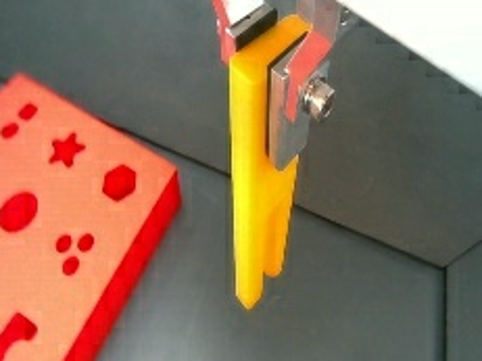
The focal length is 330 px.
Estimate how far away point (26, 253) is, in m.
0.294
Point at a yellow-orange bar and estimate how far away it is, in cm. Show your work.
Position in the image: (263, 195)
Edges: (249, 307), (270, 31)
Apparent span = sqrt((270 - 249)**2 + (307 - 31)**2) = 277 px
True span ~ 15.7 cm
Distance = focal length * true span / apparent span = 330 * 15.7 / 277 = 18.7 cm
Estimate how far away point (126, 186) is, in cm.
36.4
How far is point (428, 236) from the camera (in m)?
0.362
